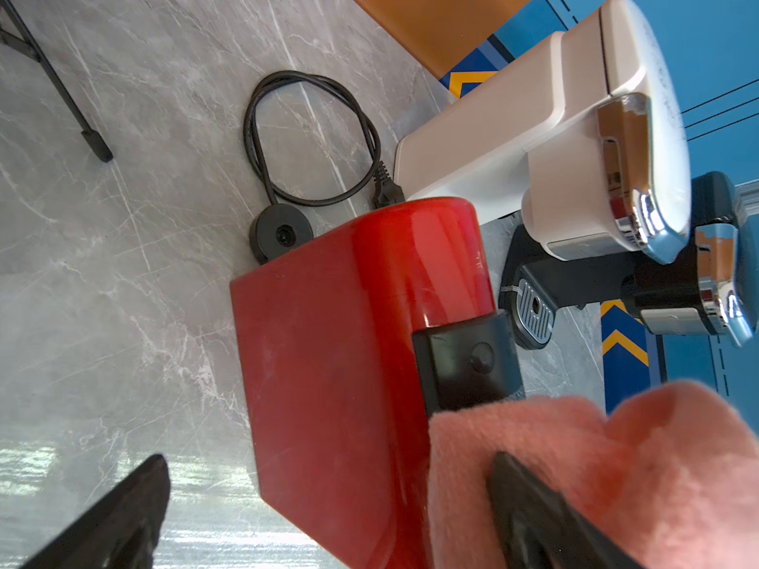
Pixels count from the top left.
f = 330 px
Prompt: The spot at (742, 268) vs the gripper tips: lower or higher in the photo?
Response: Higher.

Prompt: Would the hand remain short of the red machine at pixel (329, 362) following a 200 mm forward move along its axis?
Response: No.

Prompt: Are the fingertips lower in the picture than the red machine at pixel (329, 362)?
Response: Yes.

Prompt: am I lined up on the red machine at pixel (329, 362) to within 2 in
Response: Yes.

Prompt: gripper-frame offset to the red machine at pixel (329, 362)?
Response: 1 mm left, 31 mm down, 84 mm forward.

